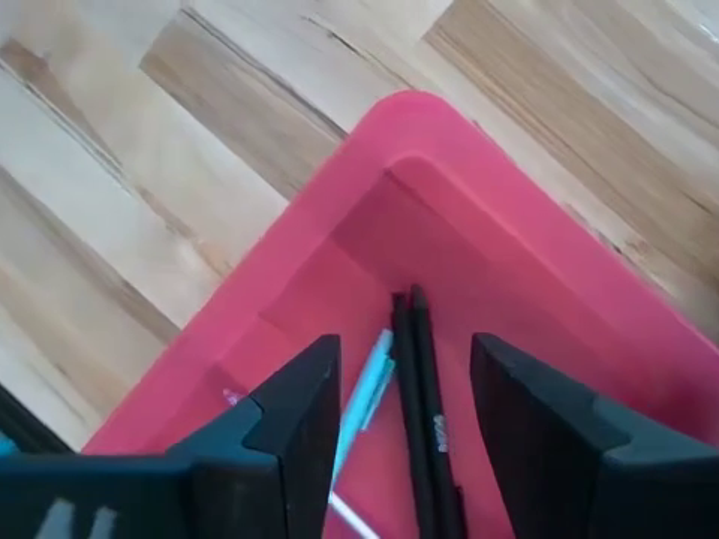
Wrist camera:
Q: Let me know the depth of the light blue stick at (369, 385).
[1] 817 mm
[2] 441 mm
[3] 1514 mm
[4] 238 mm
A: [4] 238 mm
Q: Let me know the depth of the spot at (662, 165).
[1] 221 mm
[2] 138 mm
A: [1] 221 mm
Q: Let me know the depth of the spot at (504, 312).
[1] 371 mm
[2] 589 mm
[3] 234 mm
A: [3] 234 mm
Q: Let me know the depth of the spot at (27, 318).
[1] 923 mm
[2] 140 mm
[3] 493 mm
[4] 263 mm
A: [4] 263 mm
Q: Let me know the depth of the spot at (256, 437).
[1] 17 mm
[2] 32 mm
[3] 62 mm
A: [3] 62 mm
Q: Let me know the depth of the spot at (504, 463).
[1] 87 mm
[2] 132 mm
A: [1] 87 mm
